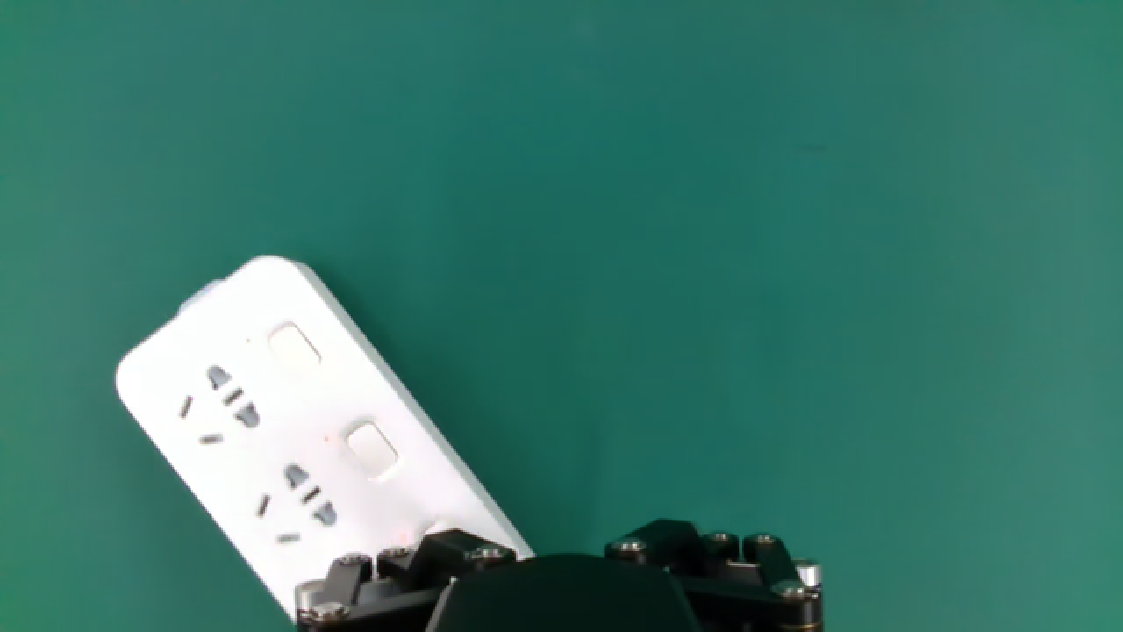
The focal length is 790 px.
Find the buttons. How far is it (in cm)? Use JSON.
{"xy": [371, 450], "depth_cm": 27.4}
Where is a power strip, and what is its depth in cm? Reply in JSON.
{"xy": [246, 422], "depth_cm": 27.2}
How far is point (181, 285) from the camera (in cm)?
29.5
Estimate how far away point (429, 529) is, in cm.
27.4
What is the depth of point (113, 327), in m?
0.293
